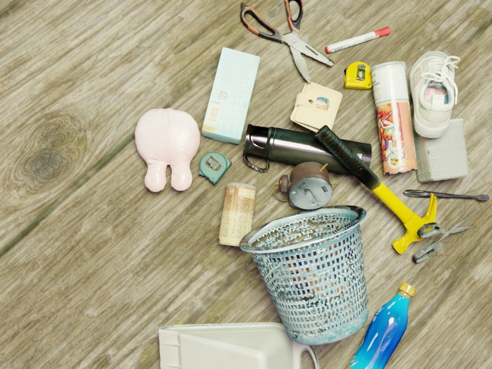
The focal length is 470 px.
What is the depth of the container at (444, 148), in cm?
94.1
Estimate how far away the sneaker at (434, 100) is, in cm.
90.4
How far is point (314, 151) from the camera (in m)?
0.885
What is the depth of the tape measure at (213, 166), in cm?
90.5
